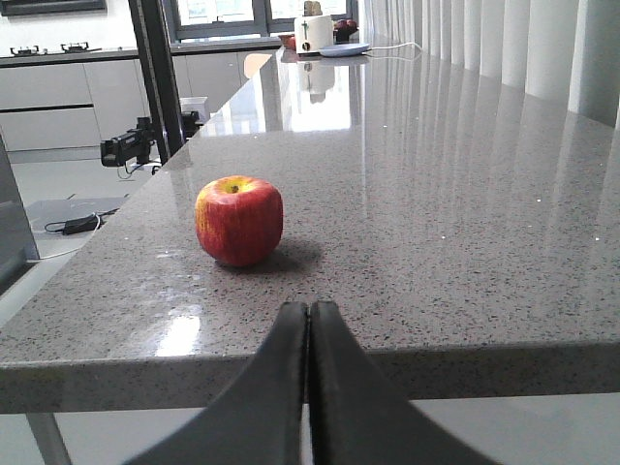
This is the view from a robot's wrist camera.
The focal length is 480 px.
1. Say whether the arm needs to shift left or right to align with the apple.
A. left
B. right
A.
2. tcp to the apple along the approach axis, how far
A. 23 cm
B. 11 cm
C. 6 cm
A.
